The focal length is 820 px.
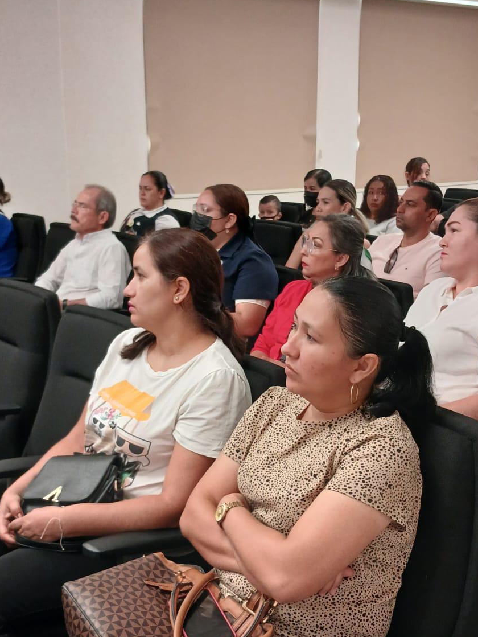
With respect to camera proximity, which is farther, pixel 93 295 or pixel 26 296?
pixel 93 295

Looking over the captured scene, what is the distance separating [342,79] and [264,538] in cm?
763

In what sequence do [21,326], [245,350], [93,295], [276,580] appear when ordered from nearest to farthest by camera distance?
[276,580] < [245,350] < [21,326] < [93,295]

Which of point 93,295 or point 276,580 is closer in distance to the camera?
point 276,580

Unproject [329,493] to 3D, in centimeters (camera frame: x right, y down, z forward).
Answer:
(14, 26, 121)

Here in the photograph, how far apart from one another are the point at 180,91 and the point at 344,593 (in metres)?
6.49

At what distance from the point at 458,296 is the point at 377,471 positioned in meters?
1.23

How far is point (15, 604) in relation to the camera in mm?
1558

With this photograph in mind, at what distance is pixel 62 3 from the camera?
6.48 metres

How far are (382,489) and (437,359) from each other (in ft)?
3.82

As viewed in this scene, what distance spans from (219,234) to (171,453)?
155 centimetres

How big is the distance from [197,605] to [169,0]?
21.6 feet

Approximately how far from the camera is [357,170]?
8.66 m

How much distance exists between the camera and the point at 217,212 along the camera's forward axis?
10.3 ft

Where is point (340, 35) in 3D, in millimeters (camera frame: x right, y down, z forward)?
(996, -2767, 8232)

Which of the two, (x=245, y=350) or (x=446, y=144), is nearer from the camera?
(x=245, y=350)

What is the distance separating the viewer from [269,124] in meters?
7.92

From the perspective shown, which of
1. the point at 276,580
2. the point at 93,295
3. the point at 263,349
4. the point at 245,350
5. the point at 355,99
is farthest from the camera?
the point at 355,99

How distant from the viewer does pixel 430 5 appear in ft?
30.0

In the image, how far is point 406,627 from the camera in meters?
1.26

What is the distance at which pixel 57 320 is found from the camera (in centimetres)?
244

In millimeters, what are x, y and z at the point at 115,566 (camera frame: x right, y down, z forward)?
(-220, 442, 1453)

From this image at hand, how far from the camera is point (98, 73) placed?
672cm
